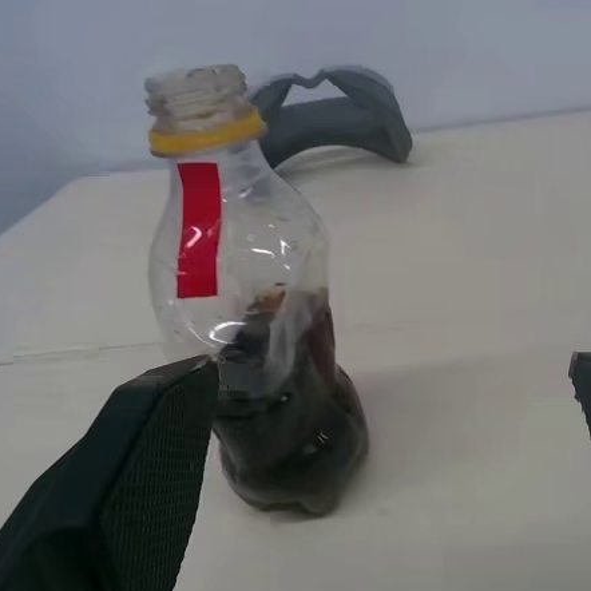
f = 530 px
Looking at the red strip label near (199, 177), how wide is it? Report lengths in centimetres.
1.1 cm
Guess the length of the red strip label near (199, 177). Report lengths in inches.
1.5 in
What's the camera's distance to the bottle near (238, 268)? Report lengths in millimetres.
151 mm
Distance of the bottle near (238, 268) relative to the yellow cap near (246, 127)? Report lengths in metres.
0.039 m
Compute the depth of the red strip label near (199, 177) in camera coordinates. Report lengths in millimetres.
146 mm
